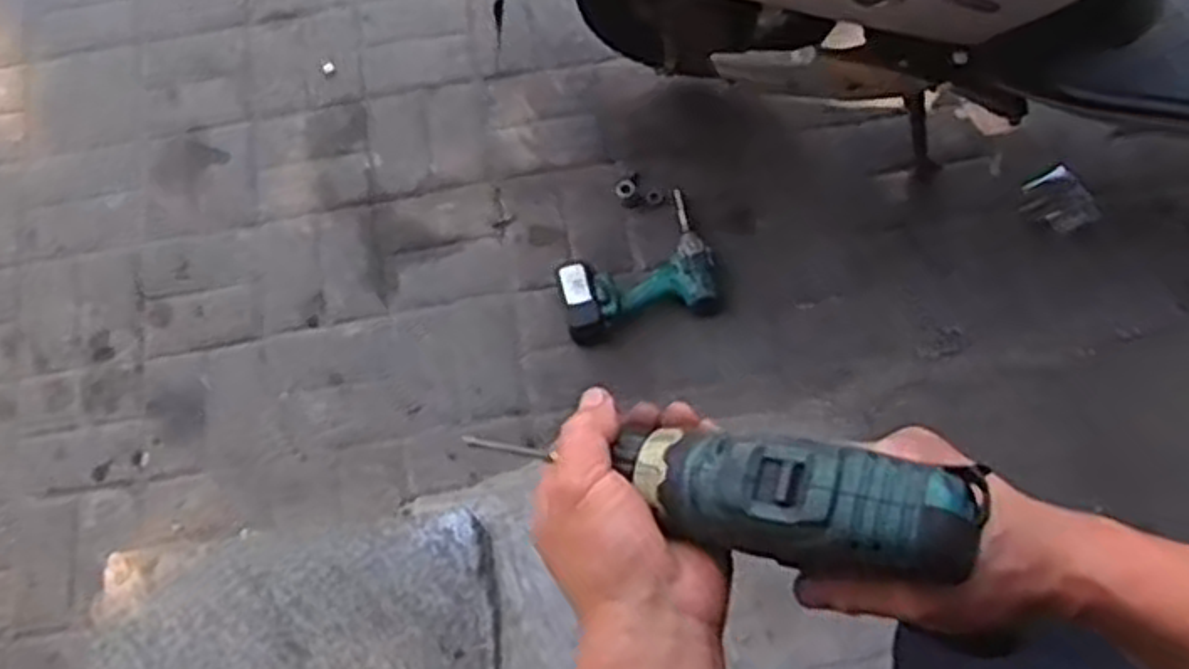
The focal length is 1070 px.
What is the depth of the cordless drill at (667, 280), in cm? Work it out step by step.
Endpoints: (558, 290), (712, 250)
Real size ≈ 24.1 cm
Apparent size = √((712 − 558)² + (290 − 250)²) = 159 px
Distance from the camera = focal length × real size ÷ apparent size = 1070 × 24.1 ÷ 159 = 162.2 cm
